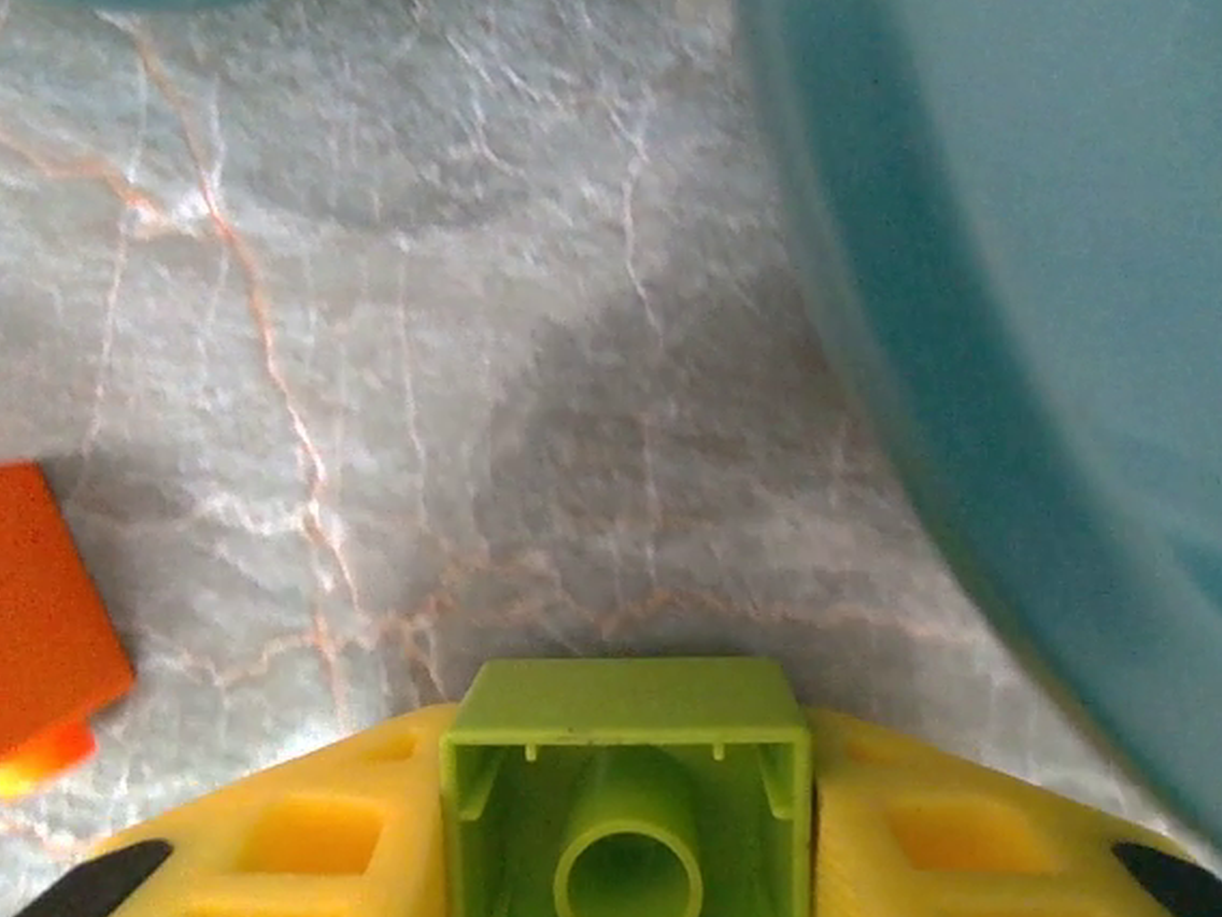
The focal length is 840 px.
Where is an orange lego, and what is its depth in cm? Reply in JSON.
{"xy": [33, 657], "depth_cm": 8.4}
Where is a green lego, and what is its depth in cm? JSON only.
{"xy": [624, 797], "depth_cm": 7.8}
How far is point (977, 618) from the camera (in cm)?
9.4
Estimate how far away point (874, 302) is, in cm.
8.8
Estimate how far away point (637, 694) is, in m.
0.080
